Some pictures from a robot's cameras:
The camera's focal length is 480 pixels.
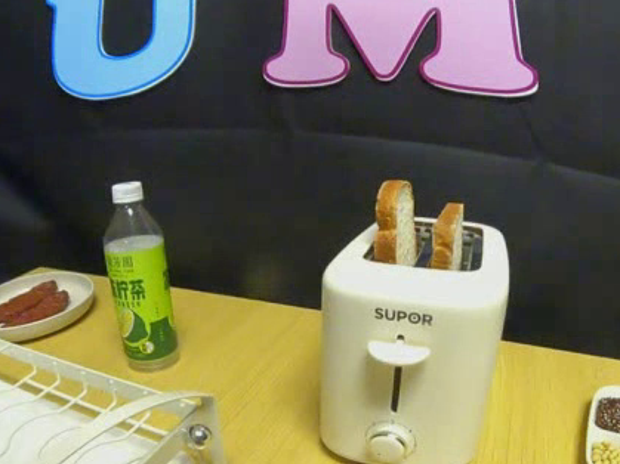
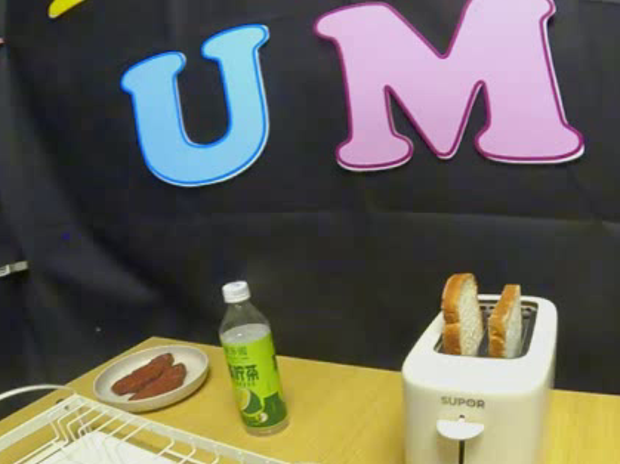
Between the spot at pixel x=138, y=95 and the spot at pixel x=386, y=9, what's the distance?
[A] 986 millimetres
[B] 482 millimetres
B
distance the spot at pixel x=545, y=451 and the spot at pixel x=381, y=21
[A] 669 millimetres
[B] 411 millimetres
A
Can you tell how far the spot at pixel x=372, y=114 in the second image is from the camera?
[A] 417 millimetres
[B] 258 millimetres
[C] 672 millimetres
C
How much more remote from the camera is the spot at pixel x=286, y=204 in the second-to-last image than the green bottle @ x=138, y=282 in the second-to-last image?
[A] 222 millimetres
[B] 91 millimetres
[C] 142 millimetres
A
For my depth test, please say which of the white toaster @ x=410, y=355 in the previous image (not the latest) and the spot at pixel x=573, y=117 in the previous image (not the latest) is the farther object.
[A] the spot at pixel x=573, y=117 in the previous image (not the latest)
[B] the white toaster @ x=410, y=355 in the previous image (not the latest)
A
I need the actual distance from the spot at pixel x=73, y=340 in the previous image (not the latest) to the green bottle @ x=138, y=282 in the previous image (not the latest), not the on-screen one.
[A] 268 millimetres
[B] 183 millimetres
B
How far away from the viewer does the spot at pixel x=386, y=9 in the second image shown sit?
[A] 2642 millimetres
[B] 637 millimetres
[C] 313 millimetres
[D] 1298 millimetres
B
